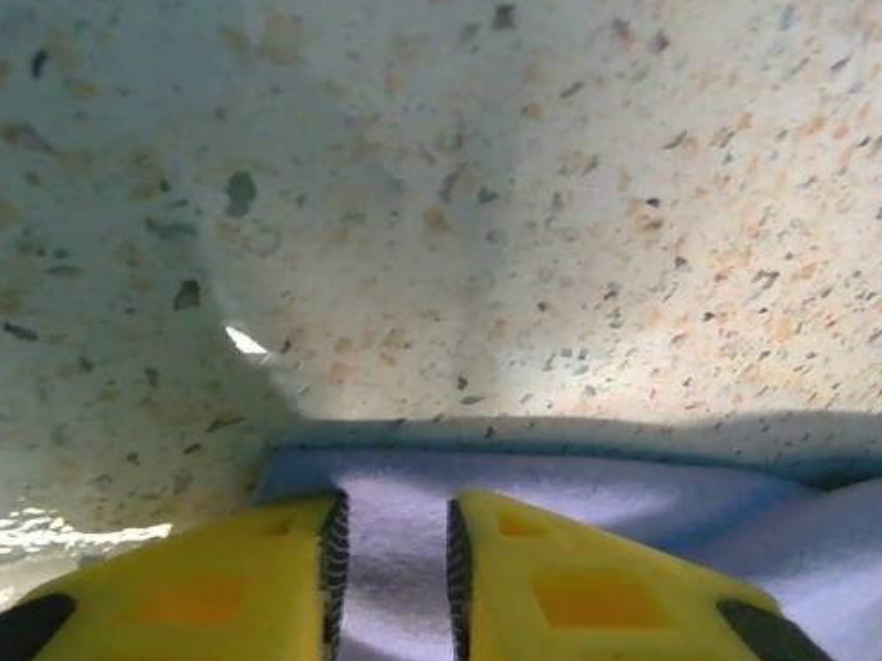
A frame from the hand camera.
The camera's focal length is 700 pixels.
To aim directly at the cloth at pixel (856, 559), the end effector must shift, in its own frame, down.
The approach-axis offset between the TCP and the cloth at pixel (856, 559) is 1.7 inches.
